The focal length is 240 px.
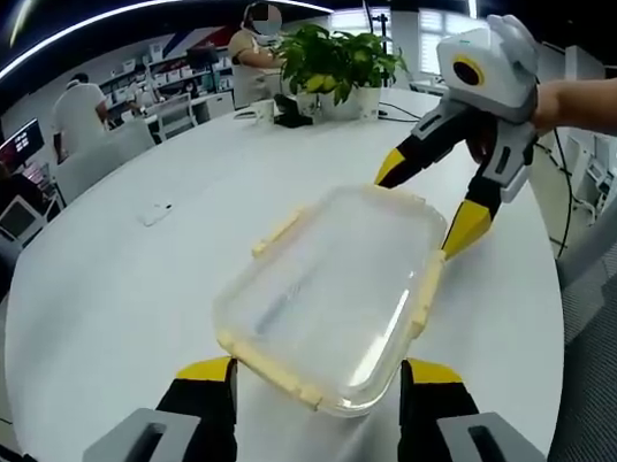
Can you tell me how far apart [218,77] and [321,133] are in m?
4.361

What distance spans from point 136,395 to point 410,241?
26.8 cm

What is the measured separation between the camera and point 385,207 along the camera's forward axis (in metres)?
0.197

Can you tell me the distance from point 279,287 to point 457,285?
17.7cm

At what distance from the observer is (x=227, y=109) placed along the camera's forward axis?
2.922 m

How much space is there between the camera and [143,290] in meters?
0.232

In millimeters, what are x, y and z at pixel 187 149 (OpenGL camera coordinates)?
(-362, 246, -636)

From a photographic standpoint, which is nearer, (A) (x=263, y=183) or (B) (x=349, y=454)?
(B) (x=349, y=454)

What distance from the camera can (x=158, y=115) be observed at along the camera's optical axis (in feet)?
7.497

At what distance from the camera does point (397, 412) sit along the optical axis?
0.125 m

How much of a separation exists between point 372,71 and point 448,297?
25.87 inches

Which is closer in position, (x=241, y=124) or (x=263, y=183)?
(x=263, y=183)

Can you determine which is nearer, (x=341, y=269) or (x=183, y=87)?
(x=341, y=269)

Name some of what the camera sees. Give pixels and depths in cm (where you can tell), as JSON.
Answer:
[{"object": "clear plastic container", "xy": [329, 292]}, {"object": "white table", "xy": [116, 298], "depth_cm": 22.4}, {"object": "potted plant", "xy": [329, 62], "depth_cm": 56.0}]

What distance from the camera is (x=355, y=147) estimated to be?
493 mm

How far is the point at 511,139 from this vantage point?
12.3 cm

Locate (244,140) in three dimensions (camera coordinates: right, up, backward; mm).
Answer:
(-170, 241, -601)

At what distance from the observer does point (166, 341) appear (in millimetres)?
181
